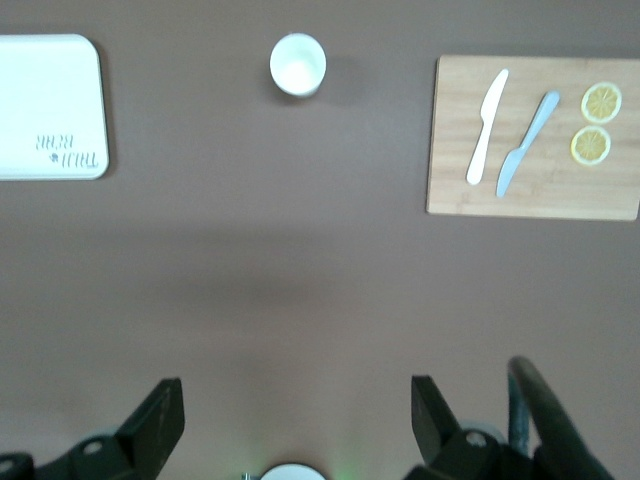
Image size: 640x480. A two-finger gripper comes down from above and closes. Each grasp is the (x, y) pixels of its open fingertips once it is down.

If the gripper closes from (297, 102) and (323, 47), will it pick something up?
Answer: Yes

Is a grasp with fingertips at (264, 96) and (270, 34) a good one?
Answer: No

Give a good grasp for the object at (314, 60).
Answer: [[274, 87], [329, 65]]

